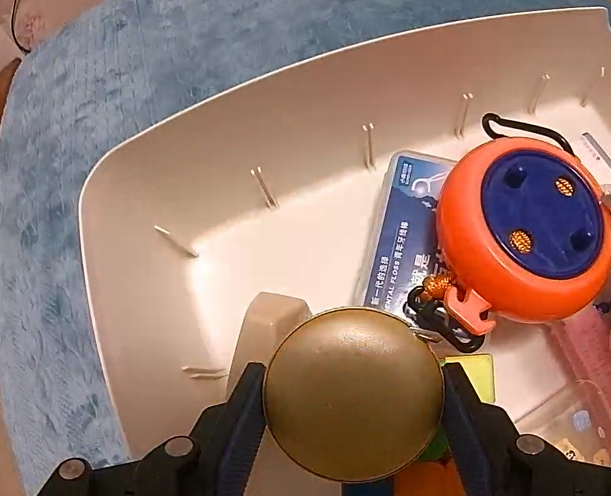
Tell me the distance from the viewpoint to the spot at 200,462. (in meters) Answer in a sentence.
The spot at 200,462 has a depth from the camera of 0.071 m.
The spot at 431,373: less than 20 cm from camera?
Yes.
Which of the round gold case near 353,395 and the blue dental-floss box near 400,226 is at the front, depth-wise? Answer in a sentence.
Looking at the round gold case near 353,395 and the blue dental-floss box near 400,226, what sits nearer the lens is the round gold case.
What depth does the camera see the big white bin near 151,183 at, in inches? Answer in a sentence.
From where the picture was taken, the big white bin near 151,183 is about 6.3 in away.
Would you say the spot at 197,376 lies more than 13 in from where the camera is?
No.
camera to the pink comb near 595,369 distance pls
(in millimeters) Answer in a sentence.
Relative to the camera, the pink comb near 595,369 sits at a depth of 131 mm.
